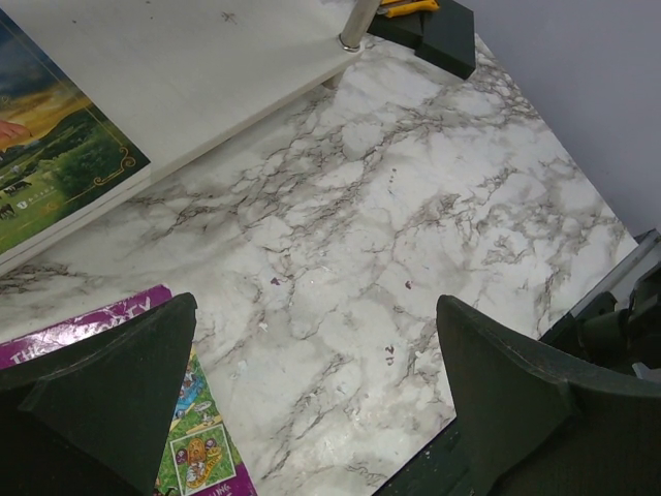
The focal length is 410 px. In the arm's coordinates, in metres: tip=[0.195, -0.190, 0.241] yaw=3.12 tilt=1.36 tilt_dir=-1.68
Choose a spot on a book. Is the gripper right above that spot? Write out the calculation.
Book: at (202, 464)
Where the gripper would land: (226, 391)
Offset right in the picture ≈ -0.015 m
Offset up in the picture ≈ -0.055 m
Picture right, in the arm's axes = (cos(yaw), sin(yaw)) = (cos(3.12), sin(3.12)) = (-1.000, 0.022)
Picture up, in the arm's axes = (-sin(yaw), cos(yaw)) = (-0.022, -1.000)
Move = offset right × picture right + offset up × picture up = -0.015 × (-1.000, 0.022) + (-0.055) × (-0.022, -1.000) = (0.016, 0.055) m
Target = tip + move = (0.195, -0.190) + (0.016, 0.055) = (0.211, -0.135) m
Length of the move = √(0.016² + 0.055²) = 0.057 m
Lined up (within 0.02 m)? 0.057 ≥ 0.02, so no
